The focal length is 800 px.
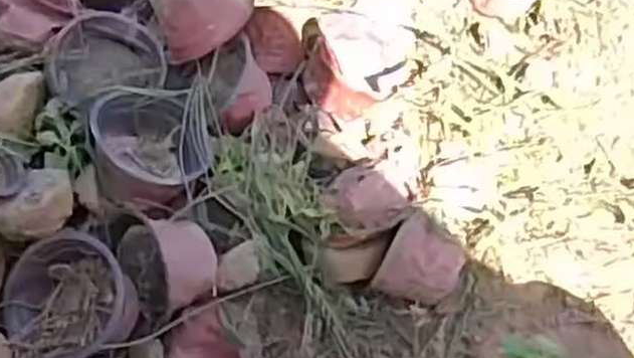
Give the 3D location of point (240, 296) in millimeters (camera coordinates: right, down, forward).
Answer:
(-68, 104, 699)

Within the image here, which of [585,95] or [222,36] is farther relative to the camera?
[585,95]

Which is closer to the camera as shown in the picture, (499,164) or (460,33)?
(499,164)

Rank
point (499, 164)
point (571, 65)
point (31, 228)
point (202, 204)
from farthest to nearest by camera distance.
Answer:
point (571, 65)
point (499, 164)
point (202, 204)
point (31, 228)

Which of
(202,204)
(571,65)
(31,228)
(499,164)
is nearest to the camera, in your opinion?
(31,228)

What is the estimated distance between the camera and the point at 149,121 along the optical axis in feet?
2.39

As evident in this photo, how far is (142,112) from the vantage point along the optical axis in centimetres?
72.6

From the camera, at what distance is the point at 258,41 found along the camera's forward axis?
0.81 metres

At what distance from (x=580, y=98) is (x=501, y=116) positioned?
10.2 cm

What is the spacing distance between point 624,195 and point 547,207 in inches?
3.28

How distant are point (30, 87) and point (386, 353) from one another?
398 millimetres

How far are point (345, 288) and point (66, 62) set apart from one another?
12.99 inches

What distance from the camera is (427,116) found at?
0.88 meters

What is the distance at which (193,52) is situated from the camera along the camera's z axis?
0.75 meters

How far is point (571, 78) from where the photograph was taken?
93.5 centimetres

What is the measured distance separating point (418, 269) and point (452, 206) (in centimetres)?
10.8

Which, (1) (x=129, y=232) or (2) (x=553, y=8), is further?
(2) (x=553, y=8)

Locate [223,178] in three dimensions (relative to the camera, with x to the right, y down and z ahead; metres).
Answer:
(-0.085, 0.000, 0.717)

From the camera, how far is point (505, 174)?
0.84m

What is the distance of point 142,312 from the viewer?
2.174ft

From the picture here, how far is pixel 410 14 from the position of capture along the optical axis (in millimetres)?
964

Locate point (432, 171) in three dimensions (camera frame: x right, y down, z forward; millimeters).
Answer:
(115, -7, 818)

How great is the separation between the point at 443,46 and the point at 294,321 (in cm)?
39.2
